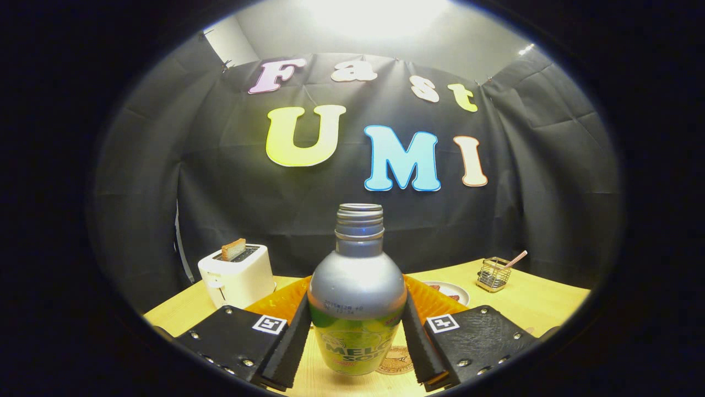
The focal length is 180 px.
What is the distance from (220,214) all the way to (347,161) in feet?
1.690

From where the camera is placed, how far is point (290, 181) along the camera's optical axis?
0.566 m

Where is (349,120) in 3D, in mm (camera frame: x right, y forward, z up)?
(-29, 611, 366)

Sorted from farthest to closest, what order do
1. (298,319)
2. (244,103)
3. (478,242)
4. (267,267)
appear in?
(478,242), (244,103), (267,267), (298,319)

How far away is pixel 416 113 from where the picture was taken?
668 mm

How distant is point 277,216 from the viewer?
1.831 ft

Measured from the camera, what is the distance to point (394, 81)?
26.38 inches

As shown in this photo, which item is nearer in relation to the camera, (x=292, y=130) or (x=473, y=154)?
(x=292, y=130)

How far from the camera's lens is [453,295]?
37.8 cm

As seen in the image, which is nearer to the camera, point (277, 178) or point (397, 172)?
point (277, 178)

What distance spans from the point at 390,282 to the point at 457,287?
0.446 m

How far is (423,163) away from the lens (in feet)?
2.137

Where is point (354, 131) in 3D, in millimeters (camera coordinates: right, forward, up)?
(-9, 611, 310)

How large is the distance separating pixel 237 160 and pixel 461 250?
0.987 m

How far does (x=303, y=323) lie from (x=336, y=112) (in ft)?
2.353

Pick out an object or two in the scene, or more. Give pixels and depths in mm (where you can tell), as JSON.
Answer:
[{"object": "round coaster", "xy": [398, 361]}, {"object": "wooden worktop", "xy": [540, 301]}, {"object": "small plate", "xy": [454, 289], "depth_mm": 394}, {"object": "uncapped bottle", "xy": [357, 298], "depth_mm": 83}, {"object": "white toaster", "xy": [236, 275], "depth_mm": 249}]

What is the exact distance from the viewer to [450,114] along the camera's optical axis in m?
0.708

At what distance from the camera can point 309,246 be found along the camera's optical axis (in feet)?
1.884
